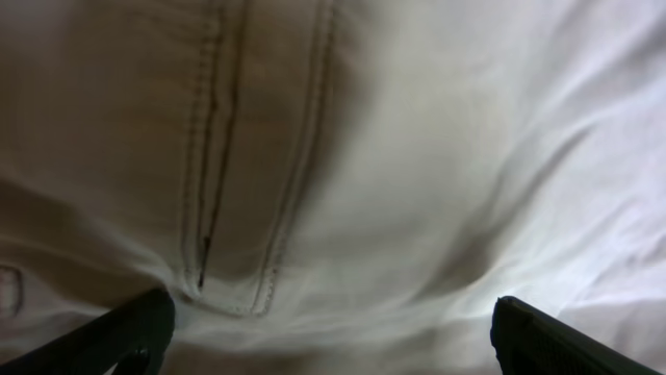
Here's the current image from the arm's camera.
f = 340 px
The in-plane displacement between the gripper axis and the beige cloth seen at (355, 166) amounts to 0.7 cm to the right and 3.7 cm up.
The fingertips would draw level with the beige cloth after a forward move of 1.4 cm.
